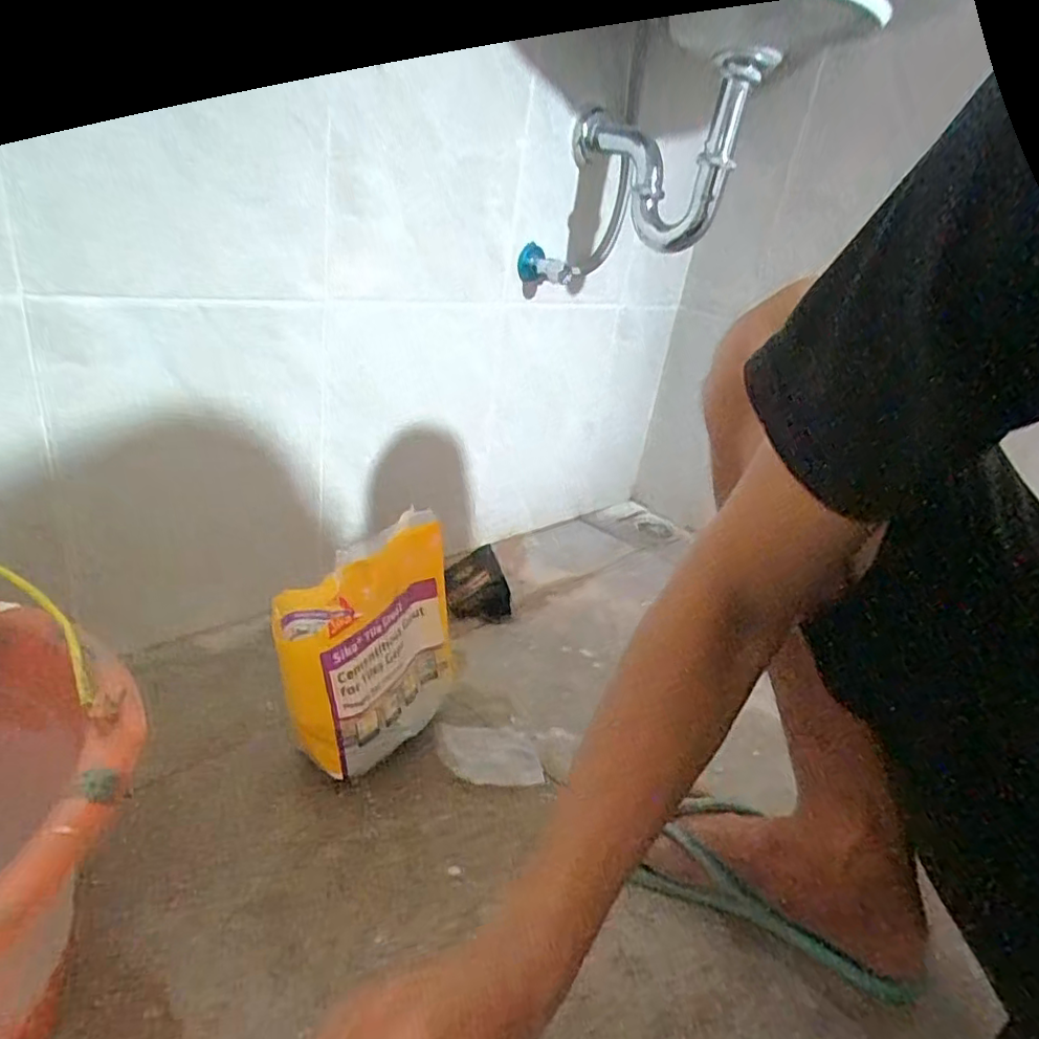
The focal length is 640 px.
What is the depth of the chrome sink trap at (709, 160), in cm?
81.8
